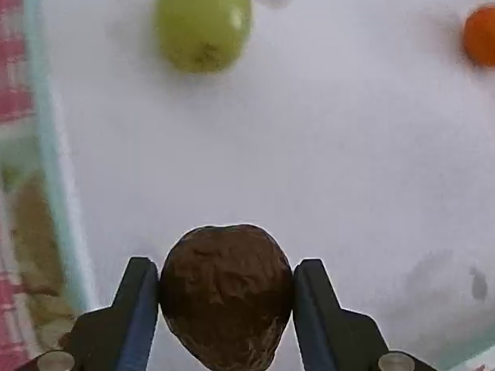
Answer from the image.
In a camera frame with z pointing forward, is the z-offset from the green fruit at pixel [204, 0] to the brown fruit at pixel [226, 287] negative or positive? negative
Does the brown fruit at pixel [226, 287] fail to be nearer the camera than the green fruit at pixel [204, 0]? no
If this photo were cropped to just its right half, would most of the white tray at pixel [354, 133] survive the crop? yes
